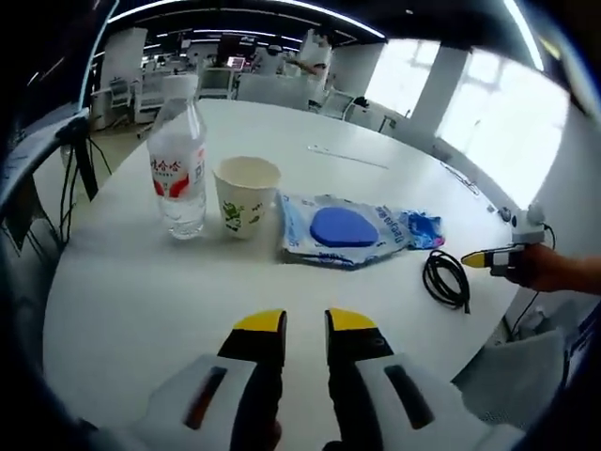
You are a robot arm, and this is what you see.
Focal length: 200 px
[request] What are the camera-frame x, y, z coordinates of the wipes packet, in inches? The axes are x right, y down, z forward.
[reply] [1.5, 0.2, 11.0]
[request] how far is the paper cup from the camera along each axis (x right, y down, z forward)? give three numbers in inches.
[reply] [-2.3, -1.1, 7.2]
